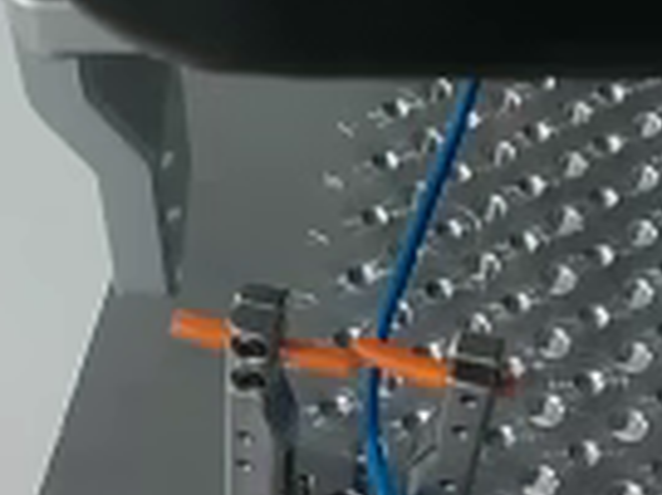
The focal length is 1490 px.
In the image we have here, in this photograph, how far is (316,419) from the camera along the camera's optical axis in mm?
356

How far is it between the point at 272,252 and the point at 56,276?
0.059 meters

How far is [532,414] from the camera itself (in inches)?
14.25

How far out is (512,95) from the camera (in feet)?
1.387

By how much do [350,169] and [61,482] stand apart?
0.386ft

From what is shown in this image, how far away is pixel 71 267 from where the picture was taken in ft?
1.305

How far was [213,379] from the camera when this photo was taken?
14.27 inches

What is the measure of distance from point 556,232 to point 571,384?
47mm

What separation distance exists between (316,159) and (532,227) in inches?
2.42

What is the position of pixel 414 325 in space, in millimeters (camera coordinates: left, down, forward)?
(-21, 20, 373)

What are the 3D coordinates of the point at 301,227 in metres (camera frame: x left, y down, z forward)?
(0.008, -0.005, 0.391)

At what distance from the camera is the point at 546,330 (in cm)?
37.6

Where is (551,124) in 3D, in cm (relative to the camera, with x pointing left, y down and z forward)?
(-6.2, -3.5, 41.8)

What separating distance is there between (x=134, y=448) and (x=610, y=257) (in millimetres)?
134

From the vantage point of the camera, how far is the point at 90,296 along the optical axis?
0.391 meters

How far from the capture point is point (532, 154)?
1.348ft

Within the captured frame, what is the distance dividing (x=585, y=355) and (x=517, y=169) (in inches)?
2.43

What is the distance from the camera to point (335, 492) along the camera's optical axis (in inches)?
8.23
